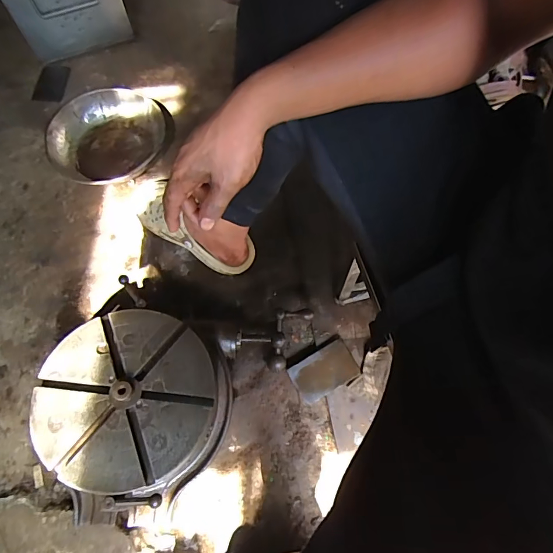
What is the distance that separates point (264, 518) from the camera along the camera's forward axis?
1.958 feet

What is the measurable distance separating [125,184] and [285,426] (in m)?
0.616

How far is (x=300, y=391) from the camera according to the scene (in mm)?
663

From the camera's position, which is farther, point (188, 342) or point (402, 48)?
point (188, 342)

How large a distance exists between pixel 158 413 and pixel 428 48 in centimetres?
52.0

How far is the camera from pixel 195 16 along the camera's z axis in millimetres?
1141

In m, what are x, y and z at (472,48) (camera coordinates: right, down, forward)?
(0.153, -0.178, 0.298)

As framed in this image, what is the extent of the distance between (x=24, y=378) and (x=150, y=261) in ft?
1.000

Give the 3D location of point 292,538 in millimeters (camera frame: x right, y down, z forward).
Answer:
(25, 404, 588)

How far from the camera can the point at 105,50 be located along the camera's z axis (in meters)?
1.119

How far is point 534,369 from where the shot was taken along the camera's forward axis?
19.9 centimetres

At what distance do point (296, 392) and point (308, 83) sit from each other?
0.507m

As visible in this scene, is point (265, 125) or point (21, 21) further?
point (21, 21)

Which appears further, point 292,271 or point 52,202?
point 52,202

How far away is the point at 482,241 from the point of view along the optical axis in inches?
11.52

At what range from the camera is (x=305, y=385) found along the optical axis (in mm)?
665

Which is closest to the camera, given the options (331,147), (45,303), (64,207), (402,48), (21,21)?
(402,48)

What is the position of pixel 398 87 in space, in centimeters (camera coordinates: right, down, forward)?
(10.4, -16.1, 32.5)

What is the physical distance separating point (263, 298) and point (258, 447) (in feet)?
0.872

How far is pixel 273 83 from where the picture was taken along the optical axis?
0.311m

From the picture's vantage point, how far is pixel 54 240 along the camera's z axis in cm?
80.9

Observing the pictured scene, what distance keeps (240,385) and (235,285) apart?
0.633ft

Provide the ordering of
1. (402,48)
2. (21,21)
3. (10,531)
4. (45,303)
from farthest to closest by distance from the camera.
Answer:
1. (21,21)
2. (45,303)
3. (10,531)
4. (402,48)
